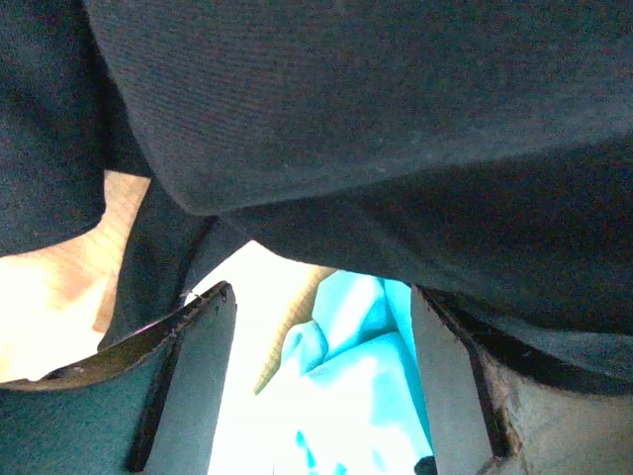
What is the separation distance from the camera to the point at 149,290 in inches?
6.35

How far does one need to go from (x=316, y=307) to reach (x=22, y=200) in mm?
133

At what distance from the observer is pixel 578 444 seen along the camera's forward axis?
0.056 m

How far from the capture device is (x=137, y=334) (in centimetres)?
9.7

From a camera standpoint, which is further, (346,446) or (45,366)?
(346,446)

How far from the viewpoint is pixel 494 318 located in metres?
0.104

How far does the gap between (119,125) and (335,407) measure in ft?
0.462

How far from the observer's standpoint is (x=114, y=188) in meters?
0.162

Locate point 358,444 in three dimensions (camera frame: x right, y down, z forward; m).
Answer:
(0.018, 0.087, 0.179)

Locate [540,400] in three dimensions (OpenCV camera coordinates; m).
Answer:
(0.034, 0.024, 0.063)

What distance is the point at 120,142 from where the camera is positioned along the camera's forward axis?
0.512 feet

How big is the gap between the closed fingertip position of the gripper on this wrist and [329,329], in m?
0.058

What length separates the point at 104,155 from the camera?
0.150m

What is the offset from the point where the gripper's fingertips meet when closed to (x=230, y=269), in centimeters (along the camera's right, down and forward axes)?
(-4.1, -0.5, 4.6)

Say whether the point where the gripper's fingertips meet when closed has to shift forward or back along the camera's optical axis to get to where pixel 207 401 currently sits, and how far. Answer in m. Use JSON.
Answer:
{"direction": "back", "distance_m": 0.038}

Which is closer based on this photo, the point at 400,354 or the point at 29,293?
the point at 29,293

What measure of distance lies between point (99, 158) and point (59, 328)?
0.064 metres

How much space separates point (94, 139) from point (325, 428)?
14.6 cm

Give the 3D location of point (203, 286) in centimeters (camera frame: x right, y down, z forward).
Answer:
(-4.9, 2.1, 18.7)

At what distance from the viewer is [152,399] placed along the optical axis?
2.95 inches

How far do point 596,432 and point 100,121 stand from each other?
0.156 m

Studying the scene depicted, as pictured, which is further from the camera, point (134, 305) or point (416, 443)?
point (416, 443)

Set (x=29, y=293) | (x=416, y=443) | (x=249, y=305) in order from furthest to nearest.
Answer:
(x=249, y=305) → (x=416, y=443) → (x=29, y=293)

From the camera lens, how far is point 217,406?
0.403 ft

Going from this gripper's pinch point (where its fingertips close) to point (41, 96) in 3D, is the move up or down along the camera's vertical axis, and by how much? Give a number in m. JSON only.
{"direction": "up", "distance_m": 0.061}

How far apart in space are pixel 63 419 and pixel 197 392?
2.16 inches

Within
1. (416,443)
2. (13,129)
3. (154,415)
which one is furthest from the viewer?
(416,443)
